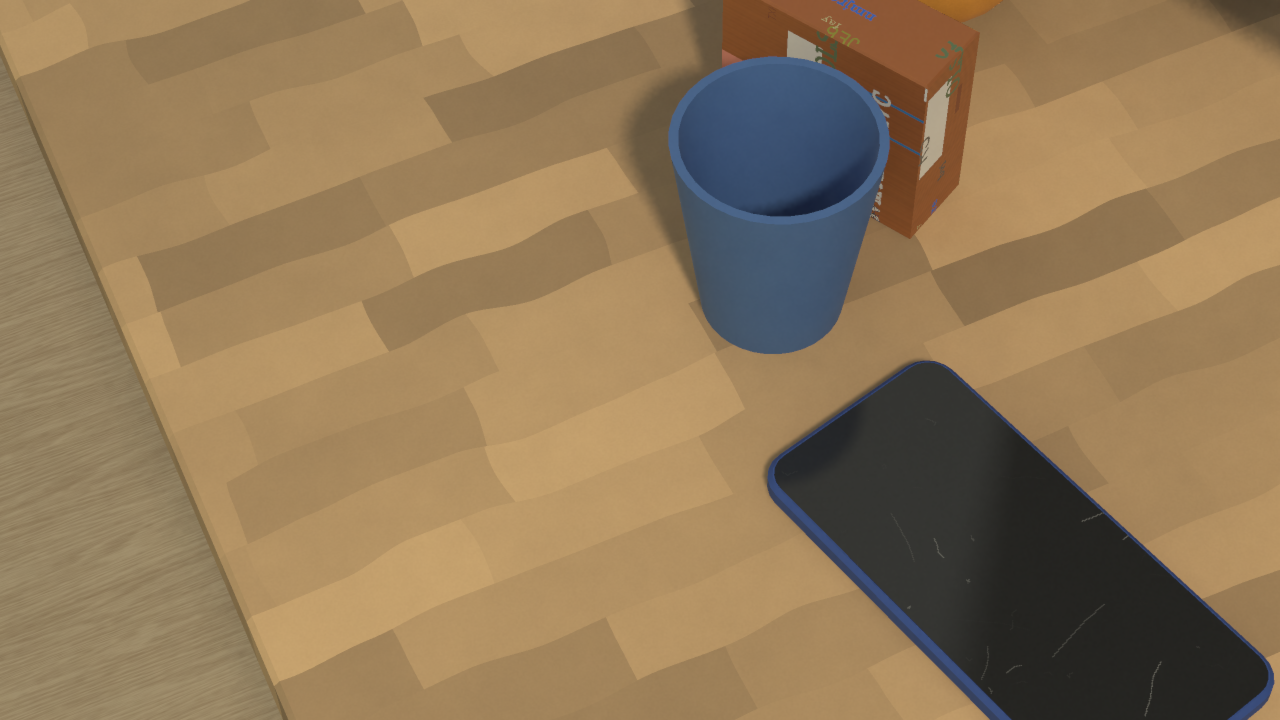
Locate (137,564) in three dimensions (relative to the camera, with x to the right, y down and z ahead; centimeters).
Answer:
(-37.5, 15.3, 182.7)

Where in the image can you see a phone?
(1007, 564)

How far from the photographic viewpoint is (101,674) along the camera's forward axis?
5.818 ft

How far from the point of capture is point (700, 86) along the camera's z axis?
75.7cm

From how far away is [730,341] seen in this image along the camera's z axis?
0.80 metres

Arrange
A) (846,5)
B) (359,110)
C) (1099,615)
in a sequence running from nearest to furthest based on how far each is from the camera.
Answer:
(1099,615)
(846,5)
(359,110)

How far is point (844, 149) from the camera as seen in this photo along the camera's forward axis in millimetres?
773

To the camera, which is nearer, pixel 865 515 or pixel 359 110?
pixel 865 515

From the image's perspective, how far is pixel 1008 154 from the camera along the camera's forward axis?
2.764ft

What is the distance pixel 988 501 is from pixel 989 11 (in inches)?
8.45

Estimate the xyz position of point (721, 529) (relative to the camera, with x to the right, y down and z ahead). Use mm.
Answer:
(25, 52, 756)

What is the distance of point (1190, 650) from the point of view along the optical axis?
2.360 ft

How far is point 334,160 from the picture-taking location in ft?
2.77

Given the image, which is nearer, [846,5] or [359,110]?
[846,5]

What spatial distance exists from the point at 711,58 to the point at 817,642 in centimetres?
23.8

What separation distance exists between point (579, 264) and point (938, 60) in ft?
0.46

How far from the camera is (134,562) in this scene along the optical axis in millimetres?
1828

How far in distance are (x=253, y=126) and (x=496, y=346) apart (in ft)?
0.43
